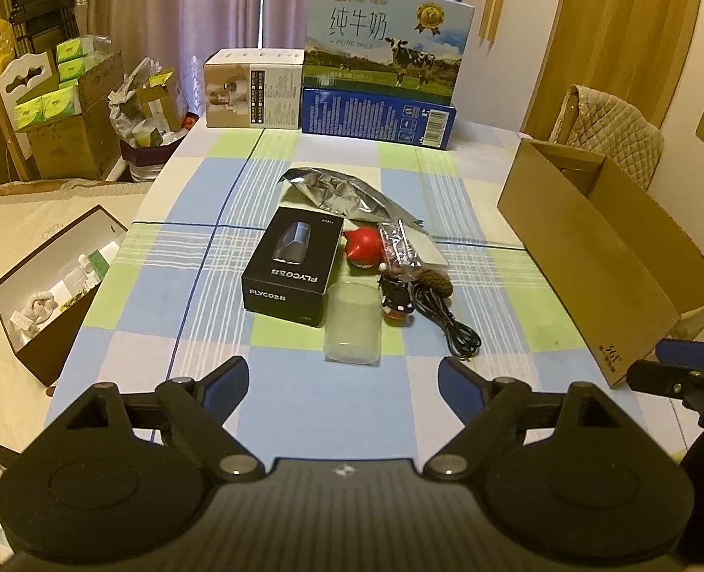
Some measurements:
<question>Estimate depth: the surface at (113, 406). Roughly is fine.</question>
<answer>7 centimeters</answer>
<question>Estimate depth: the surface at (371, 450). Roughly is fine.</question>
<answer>27 centimeters</answer>
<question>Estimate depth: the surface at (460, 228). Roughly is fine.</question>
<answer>49 centimeters</answer>
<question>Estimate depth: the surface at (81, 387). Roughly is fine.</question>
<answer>26 centimeters</answer>
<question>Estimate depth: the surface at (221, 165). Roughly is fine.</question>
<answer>52 centimeters</answer>
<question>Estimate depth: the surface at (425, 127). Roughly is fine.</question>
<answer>61 centimeters</answer>
